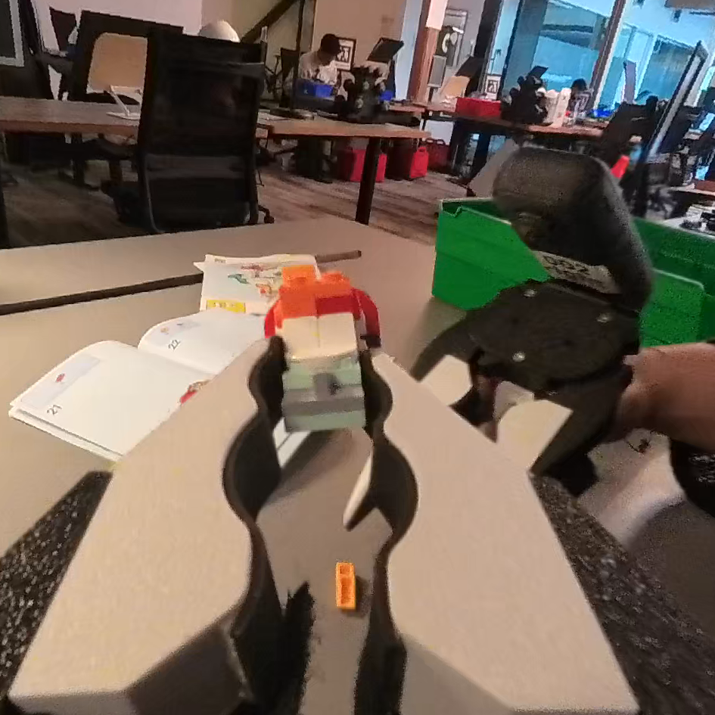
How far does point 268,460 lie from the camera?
10.9 centimetres

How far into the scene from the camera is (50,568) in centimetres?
7.3

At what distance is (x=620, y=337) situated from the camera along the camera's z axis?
0.289 meters

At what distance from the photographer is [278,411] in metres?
0.128

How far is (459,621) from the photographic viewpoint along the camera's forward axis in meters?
0.071

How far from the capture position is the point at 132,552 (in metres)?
0.077

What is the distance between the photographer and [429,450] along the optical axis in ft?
0.330

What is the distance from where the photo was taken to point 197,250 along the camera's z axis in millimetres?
737

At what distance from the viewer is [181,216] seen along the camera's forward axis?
2.310 meters
